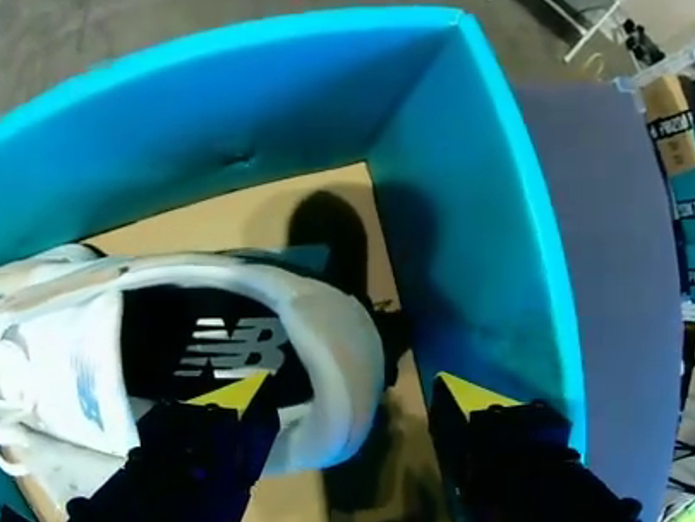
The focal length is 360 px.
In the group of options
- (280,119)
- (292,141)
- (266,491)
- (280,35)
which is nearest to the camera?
(280,35)

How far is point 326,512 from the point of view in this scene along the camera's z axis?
20.3 centimetres

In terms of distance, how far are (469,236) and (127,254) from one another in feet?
0.61

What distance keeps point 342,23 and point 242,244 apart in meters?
0.15

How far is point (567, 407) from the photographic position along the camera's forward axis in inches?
3.20

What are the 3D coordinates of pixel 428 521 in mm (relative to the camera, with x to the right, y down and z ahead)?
(58, 194, 213)

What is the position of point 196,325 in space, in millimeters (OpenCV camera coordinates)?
(-70, 30, 155)

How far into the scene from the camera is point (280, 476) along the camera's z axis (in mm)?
200

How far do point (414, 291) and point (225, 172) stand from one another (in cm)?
11.2

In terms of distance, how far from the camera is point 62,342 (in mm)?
98

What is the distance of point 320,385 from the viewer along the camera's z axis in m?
0.09

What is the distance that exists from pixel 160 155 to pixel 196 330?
0.08 metres

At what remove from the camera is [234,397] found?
0.289 feet

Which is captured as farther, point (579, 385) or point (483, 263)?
point (483, 263)

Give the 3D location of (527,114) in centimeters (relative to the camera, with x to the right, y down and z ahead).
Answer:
(14.2, -11.5, 24.3)

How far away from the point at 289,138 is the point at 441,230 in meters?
0.07

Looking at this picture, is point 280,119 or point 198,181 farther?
point 198,181

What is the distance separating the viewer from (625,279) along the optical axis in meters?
0.25

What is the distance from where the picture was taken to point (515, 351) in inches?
4.06

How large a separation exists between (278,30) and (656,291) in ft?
1.25

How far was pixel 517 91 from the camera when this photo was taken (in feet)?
0.80

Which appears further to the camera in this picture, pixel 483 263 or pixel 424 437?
pixel 424 437

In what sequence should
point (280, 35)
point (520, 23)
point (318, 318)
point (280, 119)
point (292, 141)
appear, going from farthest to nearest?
point (520, 23)
point (292, 141)
point (280, 119)
point (318, 318)
point (280, 35)
